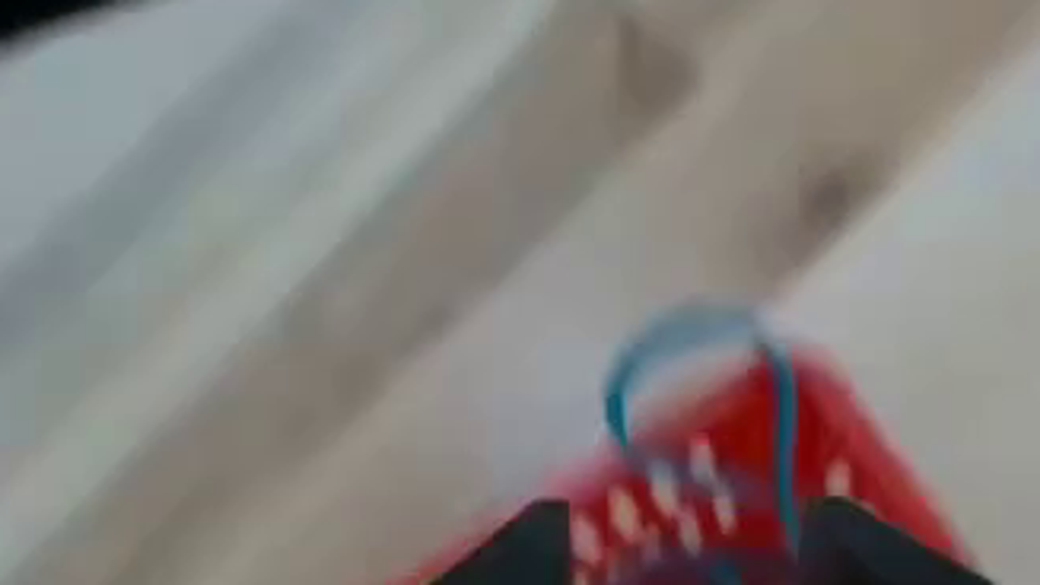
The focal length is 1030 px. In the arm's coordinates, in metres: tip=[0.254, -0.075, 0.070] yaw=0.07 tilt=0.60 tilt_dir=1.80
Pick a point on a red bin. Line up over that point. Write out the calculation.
Red bin: at (694, 500)
Going straight down, the gripper lands at: (707, 575)
Error right in the picture ≈ -0.002 m
Error up in the picture ≈ 0.013 m
Picture right, in the arm's axes = (cos(yaw), sin(yaw)) = (cos(0.07), sin(0.07)) = (0.998, 0.070)
Picture up, in the arm's axes = (-sin(yaw), cos(yaw)) = (-0.070, 0.998)
Move = error right · picture right + error up · picture up = -0.002 · (0.998, 0.070) + 0.013 · (-0.070, 0.998) = (-0.003, 0.013) m
Goal = tip + move = (0.254, -0.075) + (-0.003, 0.013) = (0.251, -0.062) m
Length of the move = √((-0.003)² + 0.013²) = 0.013 m
Lined up to begin with (within 0.02 m)? 0.013 < 0.02, so yes
